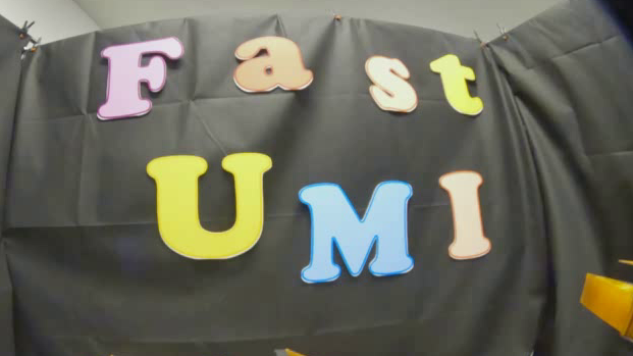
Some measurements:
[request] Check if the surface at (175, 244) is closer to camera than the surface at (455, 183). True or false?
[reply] True
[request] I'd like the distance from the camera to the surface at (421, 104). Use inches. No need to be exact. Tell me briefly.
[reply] Roughly 43 inches.
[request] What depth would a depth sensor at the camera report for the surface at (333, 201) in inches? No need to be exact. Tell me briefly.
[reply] I'd estimate 38 inches.
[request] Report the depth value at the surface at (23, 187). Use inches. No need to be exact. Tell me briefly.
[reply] The camera is 30 inches from the surface at (23, 187).
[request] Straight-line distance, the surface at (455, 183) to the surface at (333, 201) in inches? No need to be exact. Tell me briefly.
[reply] roughly 18 inches
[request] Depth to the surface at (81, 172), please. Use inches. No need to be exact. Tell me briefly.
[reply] 32 inches from the camera.
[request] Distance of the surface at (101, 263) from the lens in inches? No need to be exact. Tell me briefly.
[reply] Maybe 31 inches.
